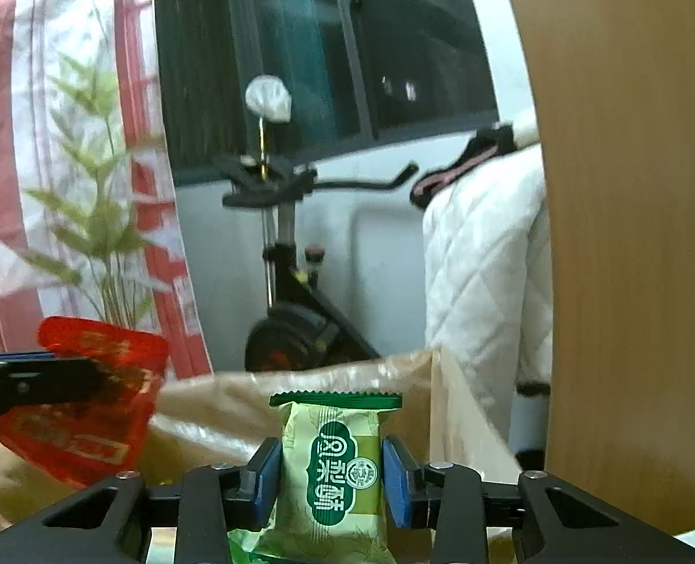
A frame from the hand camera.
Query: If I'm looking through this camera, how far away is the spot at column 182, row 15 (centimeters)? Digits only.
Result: 158.5
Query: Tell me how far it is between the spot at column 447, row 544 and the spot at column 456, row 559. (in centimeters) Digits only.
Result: 0.4
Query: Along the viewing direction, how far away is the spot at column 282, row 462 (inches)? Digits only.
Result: 4.6
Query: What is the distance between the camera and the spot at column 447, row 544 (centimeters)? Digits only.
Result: 6.0
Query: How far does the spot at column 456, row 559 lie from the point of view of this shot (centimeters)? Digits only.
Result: 5.5
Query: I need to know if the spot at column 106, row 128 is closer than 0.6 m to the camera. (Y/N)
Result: N
